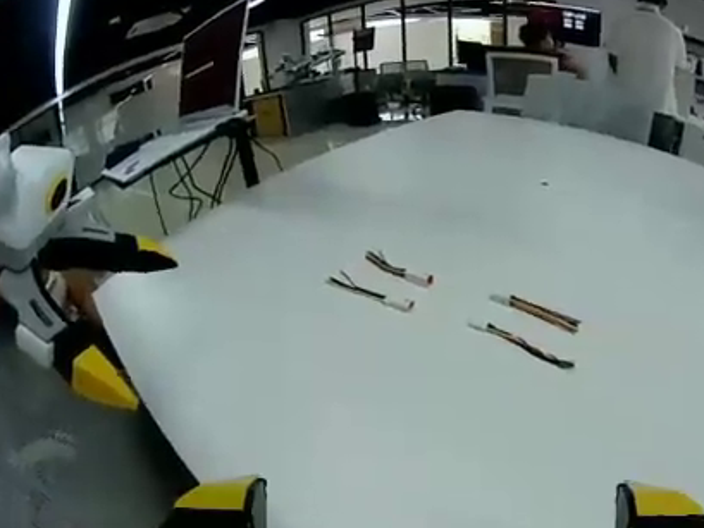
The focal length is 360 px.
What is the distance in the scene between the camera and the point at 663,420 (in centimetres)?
16.3

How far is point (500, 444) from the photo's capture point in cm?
18.9

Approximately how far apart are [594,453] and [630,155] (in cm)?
85.1

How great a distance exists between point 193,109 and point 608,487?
0.94m

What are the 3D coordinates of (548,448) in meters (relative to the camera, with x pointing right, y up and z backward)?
(0.118, -0.112, -0.177)

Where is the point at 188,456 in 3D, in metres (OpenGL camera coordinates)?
(-0.130, -0.133, -0.223)

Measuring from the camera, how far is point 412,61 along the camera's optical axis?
5037 mm

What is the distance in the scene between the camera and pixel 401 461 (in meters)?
0.19

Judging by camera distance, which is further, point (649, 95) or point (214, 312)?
point (649, 95)

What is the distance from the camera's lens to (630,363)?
21.1 cm

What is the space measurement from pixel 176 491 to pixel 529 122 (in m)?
1.20

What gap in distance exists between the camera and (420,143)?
80.3 cm

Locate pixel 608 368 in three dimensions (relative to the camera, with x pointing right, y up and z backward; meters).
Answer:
(0.191, -0.074, -0.214)

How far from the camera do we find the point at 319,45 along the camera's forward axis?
5.70m

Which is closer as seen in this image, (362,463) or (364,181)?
(362,463)

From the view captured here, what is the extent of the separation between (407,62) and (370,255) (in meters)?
5.67

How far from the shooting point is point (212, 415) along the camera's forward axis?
0.829 ft

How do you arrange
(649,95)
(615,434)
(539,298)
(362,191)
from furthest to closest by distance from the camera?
1. (649,95)
2. (362,191)
3. (539,298)
4. (615,434)

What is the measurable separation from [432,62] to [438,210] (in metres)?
5.85

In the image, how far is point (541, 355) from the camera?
0.790 ft

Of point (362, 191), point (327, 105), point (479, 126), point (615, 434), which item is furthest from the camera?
point (327, 105)

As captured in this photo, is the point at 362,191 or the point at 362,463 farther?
the point at 362,191

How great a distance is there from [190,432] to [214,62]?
700 mm
